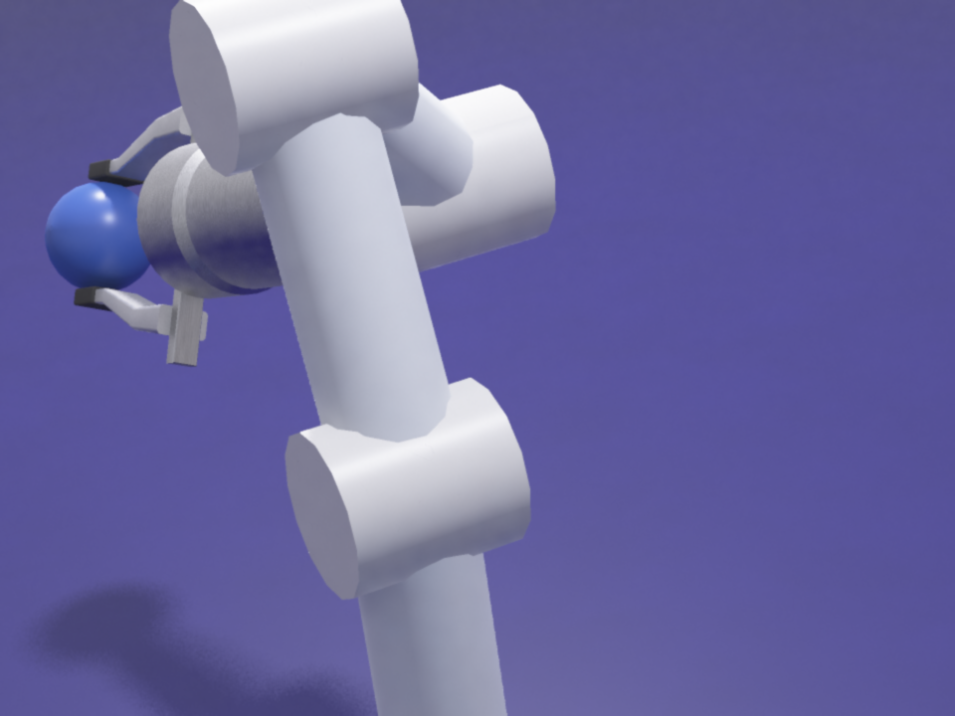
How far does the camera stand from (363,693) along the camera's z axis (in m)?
0.949

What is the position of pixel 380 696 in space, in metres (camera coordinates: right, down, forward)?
(-0.034, 0.119, 0.784)

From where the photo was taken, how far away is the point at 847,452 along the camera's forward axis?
3.606 ft

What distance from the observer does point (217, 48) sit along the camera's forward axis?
2.326 feet

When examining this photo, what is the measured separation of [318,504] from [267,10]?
16.5 centimetres

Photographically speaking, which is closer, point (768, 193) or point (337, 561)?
point (337, 561)

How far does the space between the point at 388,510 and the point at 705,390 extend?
485 millimetres

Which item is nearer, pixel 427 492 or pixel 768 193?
pixel 427 492

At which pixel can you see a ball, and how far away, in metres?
(96,237), 1.025 metres

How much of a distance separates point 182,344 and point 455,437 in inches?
10.20

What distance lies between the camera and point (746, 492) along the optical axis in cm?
107.4

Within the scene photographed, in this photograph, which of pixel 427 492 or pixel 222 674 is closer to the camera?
pixel 427 492

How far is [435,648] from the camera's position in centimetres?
76.3

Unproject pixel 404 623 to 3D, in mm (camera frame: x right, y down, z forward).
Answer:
(-25, 90, 760)

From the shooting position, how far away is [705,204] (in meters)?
1.462

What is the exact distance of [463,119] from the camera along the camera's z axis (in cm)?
81.9

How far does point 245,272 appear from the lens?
0.917 metres

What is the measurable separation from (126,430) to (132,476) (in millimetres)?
64
